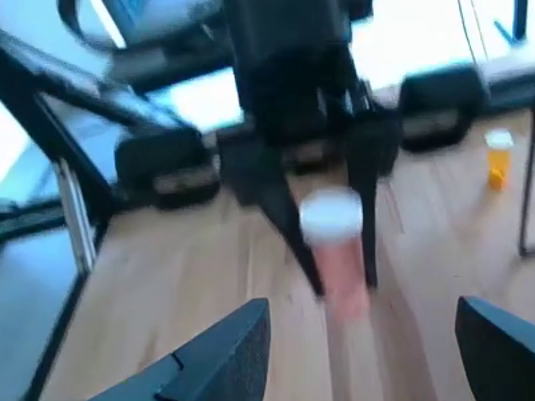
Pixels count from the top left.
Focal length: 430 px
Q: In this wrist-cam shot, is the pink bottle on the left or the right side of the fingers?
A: left
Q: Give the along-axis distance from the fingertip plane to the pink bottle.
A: 0.080 metres
